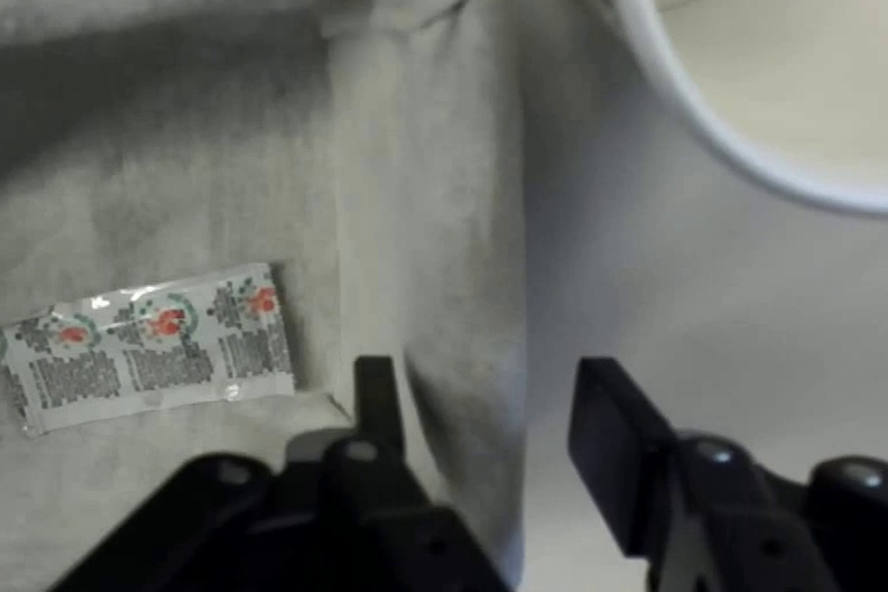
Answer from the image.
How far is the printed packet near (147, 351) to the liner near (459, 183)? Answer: ~11.2 cm
